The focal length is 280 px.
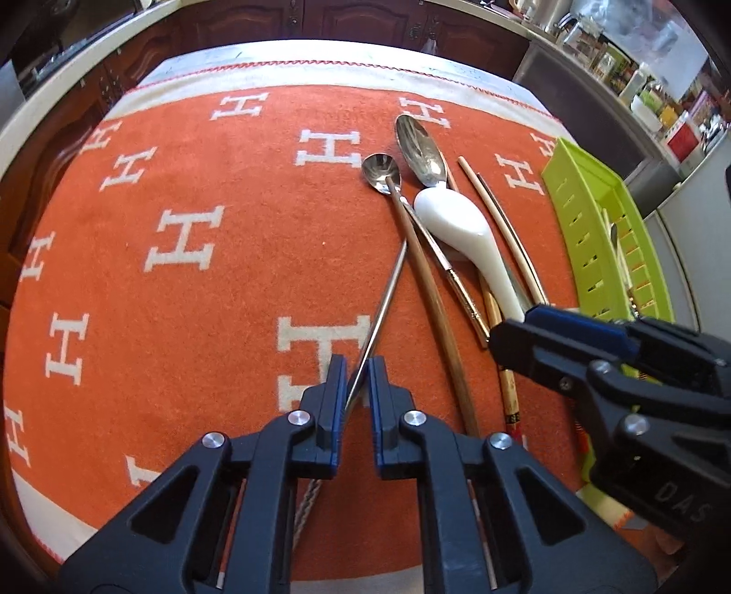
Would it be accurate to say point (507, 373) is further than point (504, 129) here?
No

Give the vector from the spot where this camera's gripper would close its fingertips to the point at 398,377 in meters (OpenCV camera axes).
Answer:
(0.020, 0.009, 0.002)

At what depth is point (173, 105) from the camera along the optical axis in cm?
20.1

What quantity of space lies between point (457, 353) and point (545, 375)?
0.195 feet

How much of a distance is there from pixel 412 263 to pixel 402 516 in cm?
13.9

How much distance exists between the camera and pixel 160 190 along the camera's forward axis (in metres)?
0.156

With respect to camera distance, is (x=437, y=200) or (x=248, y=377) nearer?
(x=248, y=377)

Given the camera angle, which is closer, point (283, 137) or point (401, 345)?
point (401, 345)

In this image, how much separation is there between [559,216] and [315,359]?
0.774 ft

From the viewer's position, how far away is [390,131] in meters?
0.208

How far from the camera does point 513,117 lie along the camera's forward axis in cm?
27.5

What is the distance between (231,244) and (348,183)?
84mm

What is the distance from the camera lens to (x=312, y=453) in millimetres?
71

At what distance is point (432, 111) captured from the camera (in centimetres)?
23.6

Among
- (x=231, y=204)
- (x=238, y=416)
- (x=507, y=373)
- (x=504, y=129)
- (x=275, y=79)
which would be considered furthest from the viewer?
(x=504, y=129)

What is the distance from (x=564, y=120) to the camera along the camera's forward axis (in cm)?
55.6

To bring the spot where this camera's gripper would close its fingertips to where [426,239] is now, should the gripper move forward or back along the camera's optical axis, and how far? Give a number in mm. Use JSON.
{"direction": "forward", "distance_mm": 31}

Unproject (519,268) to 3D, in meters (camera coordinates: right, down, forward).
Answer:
(0.112, -0.013, 0.171)

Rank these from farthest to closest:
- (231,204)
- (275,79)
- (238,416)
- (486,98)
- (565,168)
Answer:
(486,98)
(275,79)
(565,168)
(231,204)
(238,416)

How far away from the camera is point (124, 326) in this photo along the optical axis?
118 mm

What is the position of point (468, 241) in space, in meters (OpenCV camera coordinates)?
(0.063, -0.026, 0.150)

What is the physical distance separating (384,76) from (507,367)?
0.320 m

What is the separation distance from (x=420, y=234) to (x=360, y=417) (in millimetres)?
110

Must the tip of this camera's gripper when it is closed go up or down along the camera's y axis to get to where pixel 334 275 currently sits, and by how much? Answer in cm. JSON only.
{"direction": "up", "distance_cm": 4.1}

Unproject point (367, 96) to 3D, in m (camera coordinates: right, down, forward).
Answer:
(0.010, -0.188, 0.230)

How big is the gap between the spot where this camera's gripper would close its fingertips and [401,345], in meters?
0.024

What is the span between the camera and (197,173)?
0.543 ft
